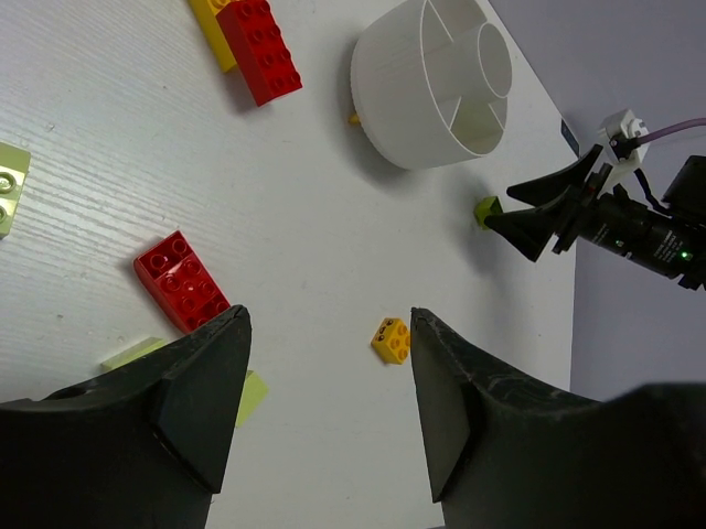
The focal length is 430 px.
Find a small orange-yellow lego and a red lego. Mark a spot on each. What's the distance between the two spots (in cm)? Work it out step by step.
Small orange-yellow lego: pixel (391, 342), depth ~ 40.1 cm
Red lego: pixel (170, 270), depth ~ 25.7 cm
Gap across the image ~ 16.1 cm
Depth gap = 40.1 - 25.7 = 14.4 cm
Total distance = sqrt(gap across the image**2 + depth gap**2) = sqrt(16.1**2 + 14.4**2) = 21.6 cm
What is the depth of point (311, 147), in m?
0.367
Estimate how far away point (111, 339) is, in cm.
25.0
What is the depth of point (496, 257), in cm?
59.7
